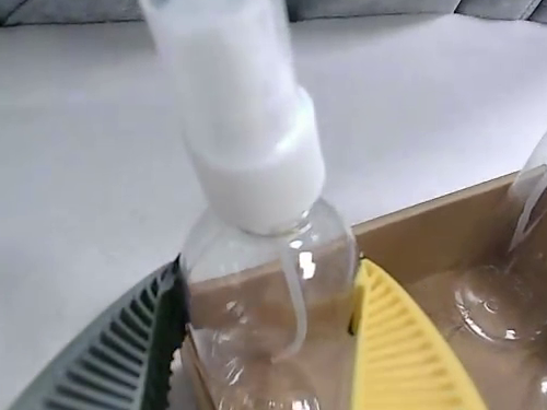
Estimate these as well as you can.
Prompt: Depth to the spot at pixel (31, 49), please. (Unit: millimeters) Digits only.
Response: 331

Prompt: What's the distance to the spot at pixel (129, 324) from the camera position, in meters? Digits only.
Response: 0.102

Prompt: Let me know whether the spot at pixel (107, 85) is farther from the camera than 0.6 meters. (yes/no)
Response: No

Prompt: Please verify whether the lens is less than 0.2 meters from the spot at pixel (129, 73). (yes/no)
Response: No

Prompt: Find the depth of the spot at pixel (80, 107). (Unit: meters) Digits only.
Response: 0.299

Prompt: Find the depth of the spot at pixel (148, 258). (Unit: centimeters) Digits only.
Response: 22.7

